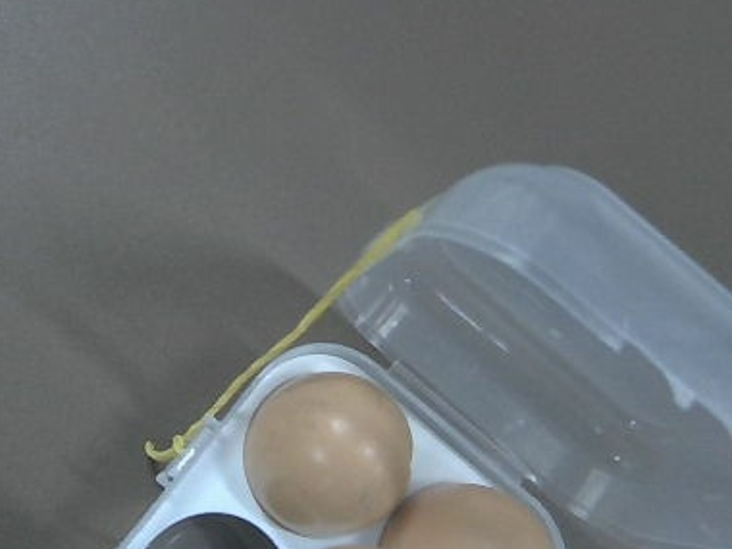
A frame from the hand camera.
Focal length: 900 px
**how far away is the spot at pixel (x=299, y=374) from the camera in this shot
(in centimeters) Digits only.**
24.8

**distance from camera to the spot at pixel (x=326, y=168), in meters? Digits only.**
0.302

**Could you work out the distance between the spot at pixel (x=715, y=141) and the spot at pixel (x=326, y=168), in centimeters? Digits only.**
15.7

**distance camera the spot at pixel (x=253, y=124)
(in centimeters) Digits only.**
29.7

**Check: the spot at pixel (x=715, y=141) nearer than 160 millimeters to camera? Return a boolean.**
False

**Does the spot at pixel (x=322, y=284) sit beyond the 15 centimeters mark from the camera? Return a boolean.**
True

